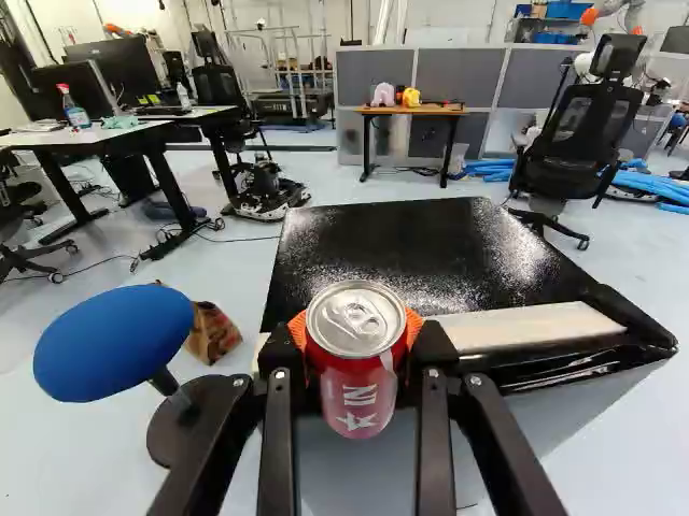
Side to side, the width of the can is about 5 centimeters.
